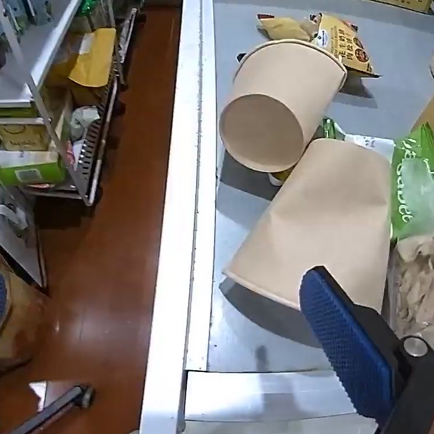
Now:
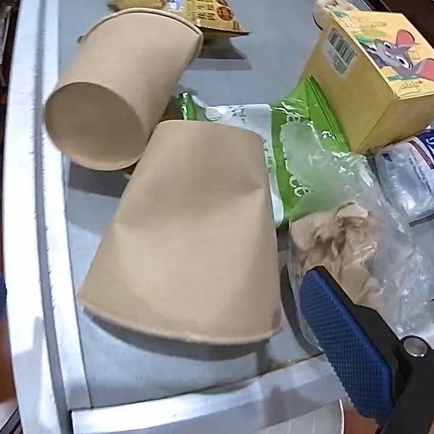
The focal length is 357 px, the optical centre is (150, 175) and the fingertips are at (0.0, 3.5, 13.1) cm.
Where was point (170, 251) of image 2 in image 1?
[311, 244]
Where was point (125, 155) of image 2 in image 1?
[282, 161]
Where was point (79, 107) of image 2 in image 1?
[254, 115]
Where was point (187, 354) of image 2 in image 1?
[296, 337]
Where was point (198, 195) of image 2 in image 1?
[340, 201]
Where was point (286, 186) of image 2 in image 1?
[396, 212]
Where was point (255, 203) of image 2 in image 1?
[380, 216]
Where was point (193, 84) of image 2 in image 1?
[332, 113]
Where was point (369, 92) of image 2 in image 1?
out of view
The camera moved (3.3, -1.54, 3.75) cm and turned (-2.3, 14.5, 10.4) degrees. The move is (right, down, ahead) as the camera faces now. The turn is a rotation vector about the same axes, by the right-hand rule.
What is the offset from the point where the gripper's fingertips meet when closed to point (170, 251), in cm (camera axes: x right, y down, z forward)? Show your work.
Same point in image 1: (311, 244)
Lens distortion: too large to triangulate
Depth by eye ≈ 13.9 cm
Right of the camera = (x - centre x) · depth / focal length = (170 - 150) · 13.9 / 357 = 0.8 cm
Down from the camera = (y - centre y) · depth / focal length = (251 - 175) · 13.9 / 357 = 3.0 cm
Offset = (right, down, depth) - fingertips = (0.8, 3.0, 13.9) - (0.0, 3.5, 13.1) = (0.8, -0.5, 0.8) cm
Between the fingers? maybe
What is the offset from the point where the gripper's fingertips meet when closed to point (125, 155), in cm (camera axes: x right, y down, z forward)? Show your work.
Same point in image 1: (282, 161)
Lens distortion: too large to triangulate
Depth by eye ≈ 17.1 cm
Right of the camera = (x - centre x) · depth / focal length = (125 - 150) · 17.1 / 357 = -1.2 cm
Down from the camera = (y - centre y) · depth / focal length = (155 - 175) · 17.1 / 357 = -1.0 cm
Offset = (right, down, depth) - fingertips = (-1.2, -1.0, 17.1) - (0.0, 3.5, 13.1) = (-1.2, -4.5, 4.0) cm
Between the fingers? no
